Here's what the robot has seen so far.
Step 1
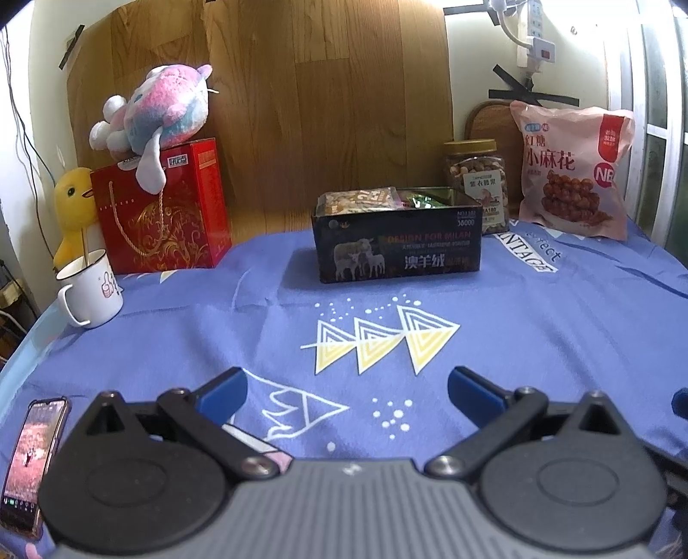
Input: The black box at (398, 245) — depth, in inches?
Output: 15
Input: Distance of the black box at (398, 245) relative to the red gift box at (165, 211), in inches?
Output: 14
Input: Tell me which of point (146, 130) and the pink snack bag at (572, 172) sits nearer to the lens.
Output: point (146, 130)
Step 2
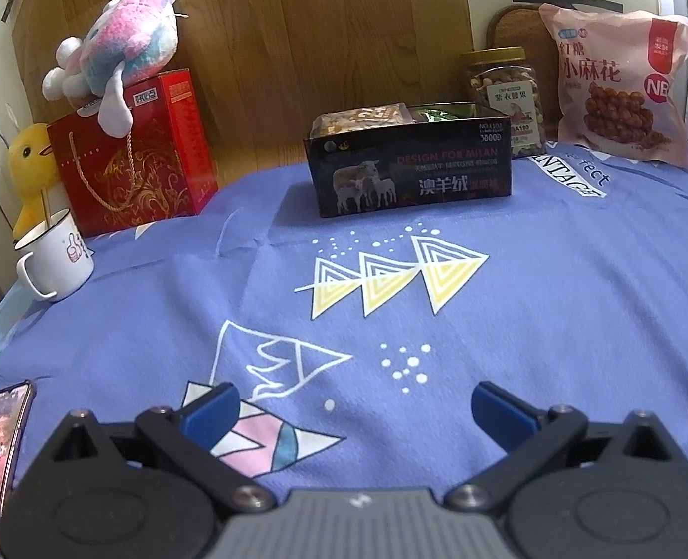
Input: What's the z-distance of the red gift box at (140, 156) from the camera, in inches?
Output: 16
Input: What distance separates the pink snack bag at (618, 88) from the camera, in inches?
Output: 14
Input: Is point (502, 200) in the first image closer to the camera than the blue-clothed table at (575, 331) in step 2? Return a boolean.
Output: False
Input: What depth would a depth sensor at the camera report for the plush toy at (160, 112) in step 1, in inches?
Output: 13
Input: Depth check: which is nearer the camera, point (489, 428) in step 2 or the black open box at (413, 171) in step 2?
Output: point (489, 428) in step 2
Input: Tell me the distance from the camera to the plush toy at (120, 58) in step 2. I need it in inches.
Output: 13
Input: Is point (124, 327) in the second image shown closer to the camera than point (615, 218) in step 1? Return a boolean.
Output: True
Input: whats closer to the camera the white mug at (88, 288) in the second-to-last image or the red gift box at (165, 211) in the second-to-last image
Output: white mug
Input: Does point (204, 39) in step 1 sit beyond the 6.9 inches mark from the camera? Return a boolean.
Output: True
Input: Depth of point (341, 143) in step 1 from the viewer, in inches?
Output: 20
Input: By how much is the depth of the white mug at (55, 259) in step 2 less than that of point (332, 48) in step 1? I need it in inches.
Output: 3
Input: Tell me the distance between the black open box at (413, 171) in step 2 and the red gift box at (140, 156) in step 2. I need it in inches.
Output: 14
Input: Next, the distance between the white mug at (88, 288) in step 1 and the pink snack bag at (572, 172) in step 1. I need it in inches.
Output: 29
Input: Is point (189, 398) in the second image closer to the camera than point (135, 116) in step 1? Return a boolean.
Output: True
